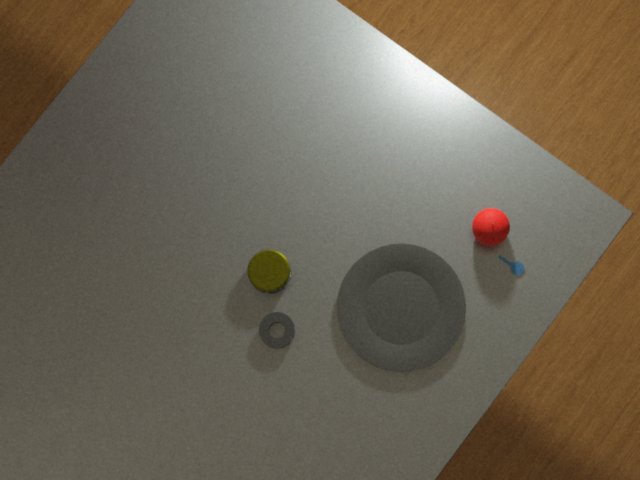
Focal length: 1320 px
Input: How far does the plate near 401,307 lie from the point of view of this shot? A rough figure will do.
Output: About 2.6 m
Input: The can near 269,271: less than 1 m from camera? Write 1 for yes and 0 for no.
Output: 0
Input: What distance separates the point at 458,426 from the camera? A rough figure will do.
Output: About 2.6 m
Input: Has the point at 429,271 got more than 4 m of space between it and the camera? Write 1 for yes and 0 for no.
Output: 0
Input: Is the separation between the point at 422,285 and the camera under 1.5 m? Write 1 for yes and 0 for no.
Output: 0
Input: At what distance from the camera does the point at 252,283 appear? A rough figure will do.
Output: About 2.6 m
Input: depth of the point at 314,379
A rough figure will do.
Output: About 2.6 m
